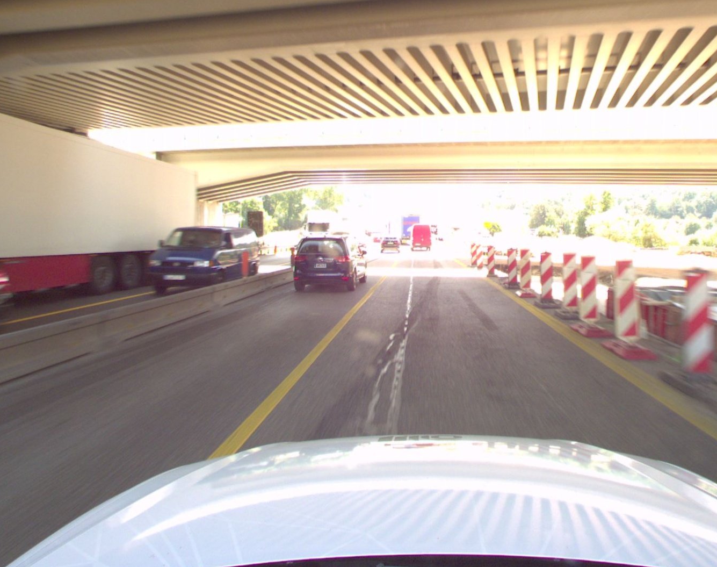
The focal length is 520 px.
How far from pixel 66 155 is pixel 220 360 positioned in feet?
29.1

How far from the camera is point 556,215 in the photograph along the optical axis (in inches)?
366

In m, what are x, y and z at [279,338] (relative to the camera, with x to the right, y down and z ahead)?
(-1.18, 0.82, 8.38)

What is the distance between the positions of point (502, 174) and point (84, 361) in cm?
2951

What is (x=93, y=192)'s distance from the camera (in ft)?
46.2

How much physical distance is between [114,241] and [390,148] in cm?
1900

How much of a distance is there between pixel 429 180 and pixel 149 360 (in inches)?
1287

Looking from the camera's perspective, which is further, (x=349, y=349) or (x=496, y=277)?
(x=496, y=277)

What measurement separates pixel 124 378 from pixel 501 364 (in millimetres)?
4322

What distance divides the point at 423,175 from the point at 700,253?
27995 mm

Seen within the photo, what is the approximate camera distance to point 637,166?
1020 inches

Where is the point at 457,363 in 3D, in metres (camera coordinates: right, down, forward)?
(1.26, 0.97, 6.47)

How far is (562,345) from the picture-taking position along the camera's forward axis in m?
7.29

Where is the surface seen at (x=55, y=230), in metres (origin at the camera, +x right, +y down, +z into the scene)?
(-6.88, -1.26, 12.77)

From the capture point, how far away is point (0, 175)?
11112mm

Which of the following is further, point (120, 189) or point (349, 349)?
point (120, 189)

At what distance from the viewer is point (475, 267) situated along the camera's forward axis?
24909 millimetres

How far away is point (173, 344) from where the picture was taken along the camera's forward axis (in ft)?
26.8

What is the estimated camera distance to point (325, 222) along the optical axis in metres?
51.6

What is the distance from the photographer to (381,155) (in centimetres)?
3117

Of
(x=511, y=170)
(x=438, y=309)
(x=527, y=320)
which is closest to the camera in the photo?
(x=527, y=320)

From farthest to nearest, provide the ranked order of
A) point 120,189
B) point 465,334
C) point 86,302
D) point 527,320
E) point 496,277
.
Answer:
point 496,277 > point 120,189 > point 86,302 > point 527,320 > point 465,334

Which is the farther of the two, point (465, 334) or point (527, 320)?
point (527, 320)
